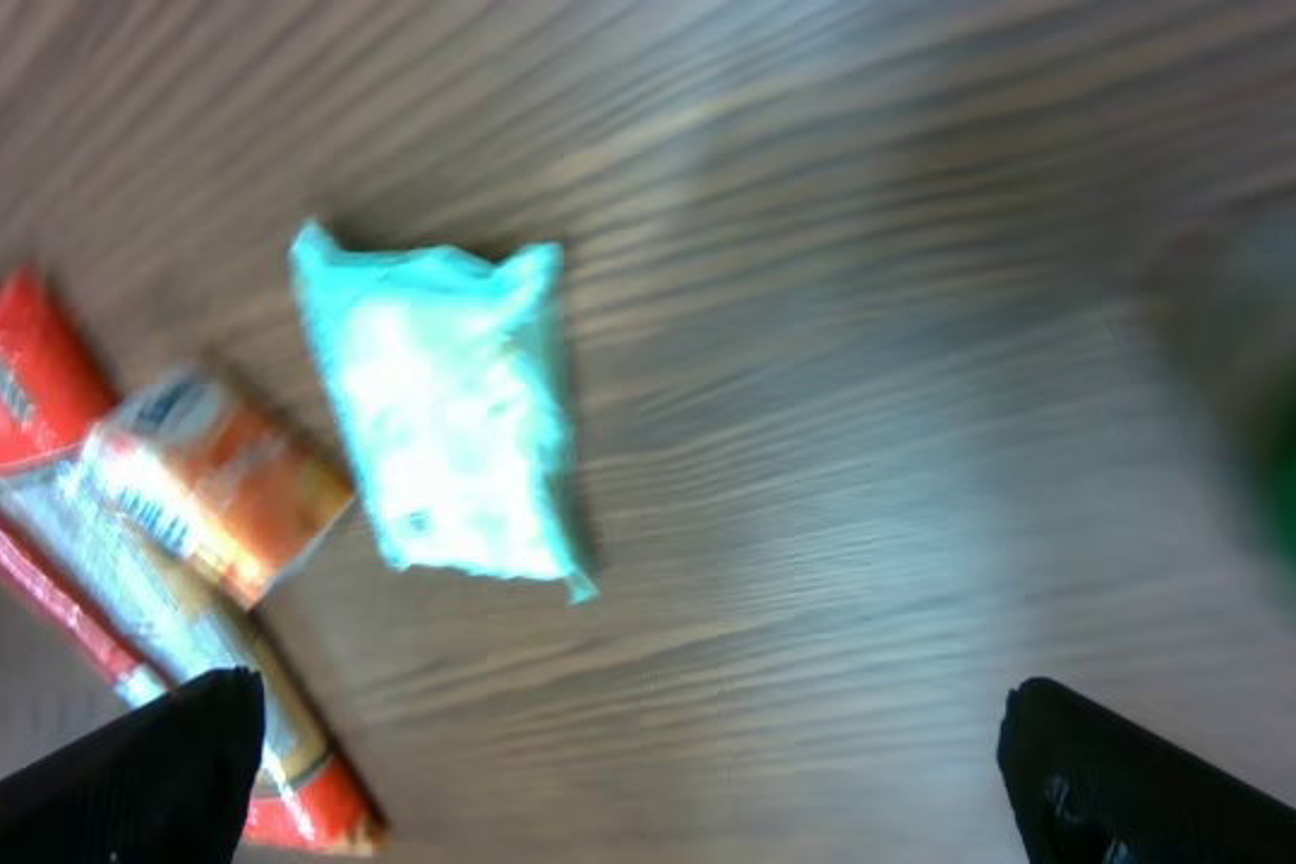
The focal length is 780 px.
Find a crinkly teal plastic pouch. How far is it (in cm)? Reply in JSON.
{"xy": [430, 322], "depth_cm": 21.3}
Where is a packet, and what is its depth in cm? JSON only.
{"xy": [3, 394], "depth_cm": 27.6}
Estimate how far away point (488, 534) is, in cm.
25.6
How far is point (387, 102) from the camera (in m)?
0.216
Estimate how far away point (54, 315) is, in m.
0.283
